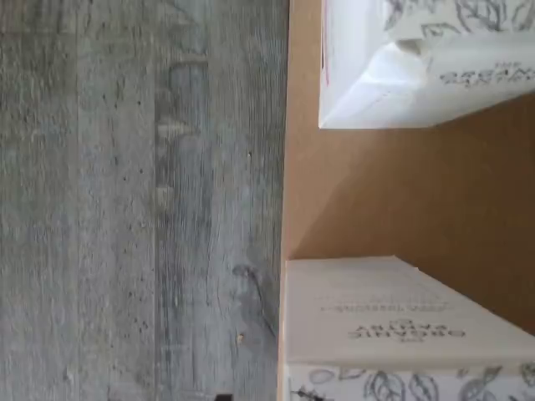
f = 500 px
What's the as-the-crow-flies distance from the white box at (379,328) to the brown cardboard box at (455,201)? The distance from the white box at (379,328) to the brown cardboard box at (455,201) is 175 millimeters.
